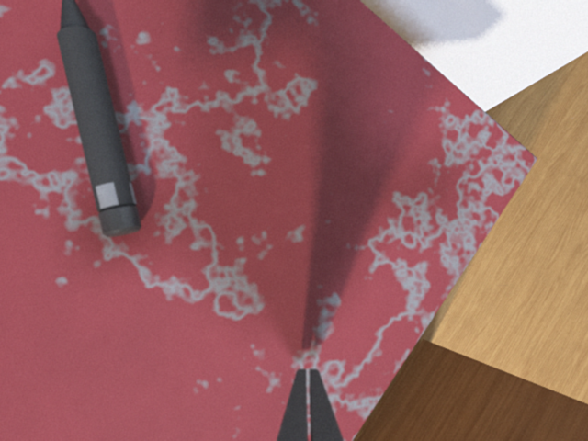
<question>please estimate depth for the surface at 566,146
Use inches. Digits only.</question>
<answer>38.5</answer>
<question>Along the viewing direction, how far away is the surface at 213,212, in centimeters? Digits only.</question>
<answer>14.5</answer>
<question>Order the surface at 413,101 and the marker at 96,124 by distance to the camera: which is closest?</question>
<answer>marker at 96,124</answer>
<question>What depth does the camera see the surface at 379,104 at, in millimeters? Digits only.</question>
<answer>159</answer>
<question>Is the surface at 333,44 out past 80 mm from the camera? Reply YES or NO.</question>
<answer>YES</answer>
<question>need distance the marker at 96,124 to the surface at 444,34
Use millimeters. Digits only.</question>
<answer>256</answer>
